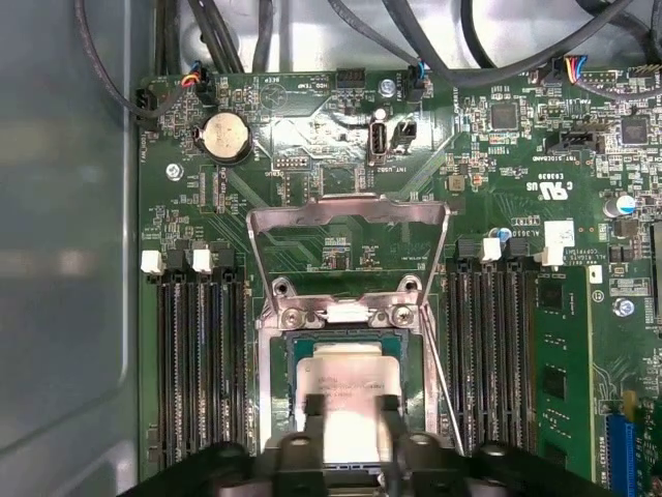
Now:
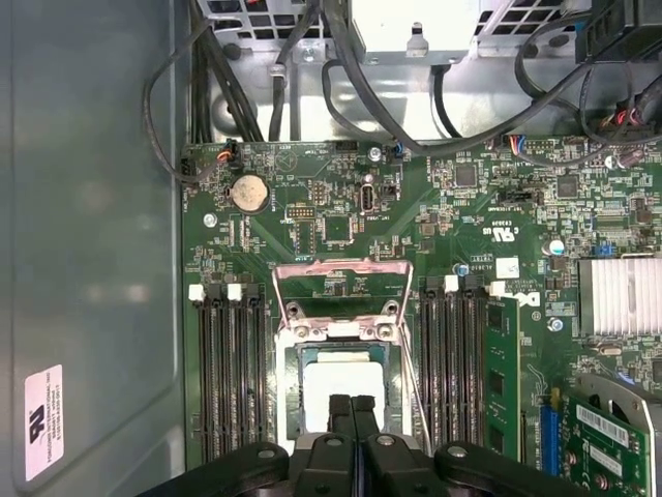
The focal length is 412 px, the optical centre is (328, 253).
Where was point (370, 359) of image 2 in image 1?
[383, 353]
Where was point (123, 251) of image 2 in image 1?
[30, 185]
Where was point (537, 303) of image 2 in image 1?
[598, 280]
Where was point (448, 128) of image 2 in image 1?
[479, 58]
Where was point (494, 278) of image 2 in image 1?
[543, 246]
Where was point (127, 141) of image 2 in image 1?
[42, 33]
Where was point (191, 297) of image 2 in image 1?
[145, 268]
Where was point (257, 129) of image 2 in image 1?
[237, 63]
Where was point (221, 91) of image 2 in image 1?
[194, 16]
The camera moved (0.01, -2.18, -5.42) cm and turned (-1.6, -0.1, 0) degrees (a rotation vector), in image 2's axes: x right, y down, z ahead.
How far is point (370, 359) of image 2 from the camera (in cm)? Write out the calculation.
Match in image 1: (383, 353)
Lens distortion: small
Corrected for the turn = (383, 353) rotated by (1.6, 0.1, 0) degrees = (383, 341)
Parallax in y = 341 - 359 = -18 px
Pixels from centre = 341 - 253 = 88 px
Depth = (focal length * move down - pixels from centre * move ahead) / parallax = (412 * (-2.18) - 88 * (-5.42)) / (-18) = (-898.16 - (-476.96)) / (-18) = -421.2 / (-18) = 23.4 cm
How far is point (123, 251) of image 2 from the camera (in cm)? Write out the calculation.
Match in image 1: (30, 185)
Lens distortion: small
Corrected for the turn = (30, 185) rotated by (1.6, 0.1, 0) degrees = (30, 173)
Parallax in x = 30 - 123 = -93 px
Pixels from centre = 30 - 328 = -298 px
Depth = (focal length * move right - pixels from centre * move ahead) / parallax = (412 * 0.01 - (-298) * (-5.42)) / (-93) = (4.12 - 1615.16) / (-93) = -1611.04 / (-93) = 17.3 cm
